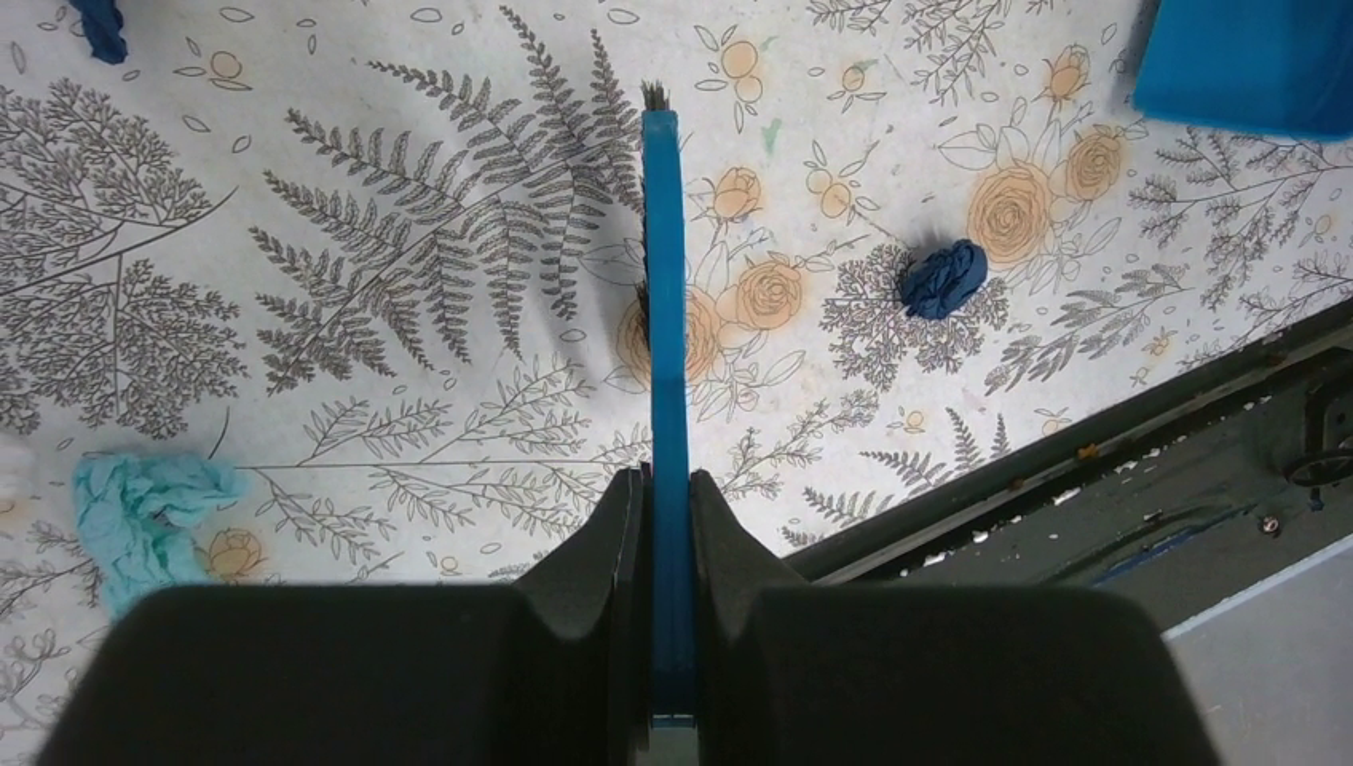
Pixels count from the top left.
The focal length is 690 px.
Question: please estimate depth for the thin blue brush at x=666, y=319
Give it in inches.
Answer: 5.9 in

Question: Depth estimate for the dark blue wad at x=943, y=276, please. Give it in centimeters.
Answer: 25.9 cm

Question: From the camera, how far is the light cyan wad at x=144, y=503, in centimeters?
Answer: 21.3 cm

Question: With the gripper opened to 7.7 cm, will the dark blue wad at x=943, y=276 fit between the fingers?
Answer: Yes

